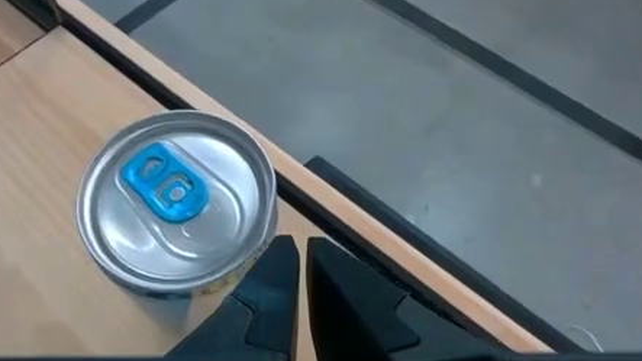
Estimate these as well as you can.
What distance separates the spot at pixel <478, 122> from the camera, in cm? ~143.6 centimeters.
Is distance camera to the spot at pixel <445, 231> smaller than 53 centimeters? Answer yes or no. No.
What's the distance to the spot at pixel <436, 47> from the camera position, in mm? ~1568 millimeters.
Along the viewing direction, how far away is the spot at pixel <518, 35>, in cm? ~162.3 centimeters.
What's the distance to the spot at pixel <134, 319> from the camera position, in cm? ~22.8 centimeters.
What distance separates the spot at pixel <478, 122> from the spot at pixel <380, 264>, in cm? ~126.6 centimeters.
